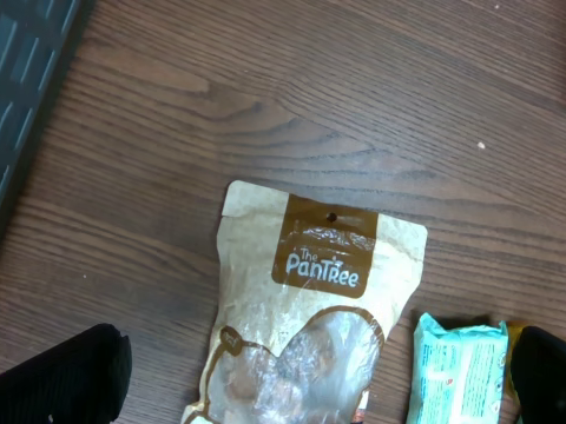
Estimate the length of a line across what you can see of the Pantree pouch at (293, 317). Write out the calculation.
Actual span: about 12.6 cm
Endpoints: (220, 303), (385, 335)
Span in pixels = sqrt((385 - 220)^2 + (335 - 303)^2) = 168 px
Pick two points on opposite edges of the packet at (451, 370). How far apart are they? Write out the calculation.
Actual span: about 6.8 cm
Endpoints: (415, 368), (503, 375)
Span in pixels = sqrt((503 - 415)^2 + (375 - 368)^2) = 88 px
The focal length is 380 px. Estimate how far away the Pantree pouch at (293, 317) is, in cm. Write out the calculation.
Distance = focal length * actual span / span in pixels = 380 * 12.6 / 168 = 28.5 cm
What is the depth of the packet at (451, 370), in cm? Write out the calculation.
Distance = focal length * actual span / span in pixels = 380 * 6.8 / 88 = 29.4 cm
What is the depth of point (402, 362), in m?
0.315
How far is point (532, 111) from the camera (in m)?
0.315
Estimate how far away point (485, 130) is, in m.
0.311
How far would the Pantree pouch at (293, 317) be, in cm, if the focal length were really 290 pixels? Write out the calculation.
Distance = focal length * actual span / span in pixels = 290 * 12.6 / 168 = 21.8 cm
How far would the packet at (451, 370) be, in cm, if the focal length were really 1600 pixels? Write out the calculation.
Distance = focal length * actual span / span in pixels = 1600 * 6.8 / 88 = 123.6 cm
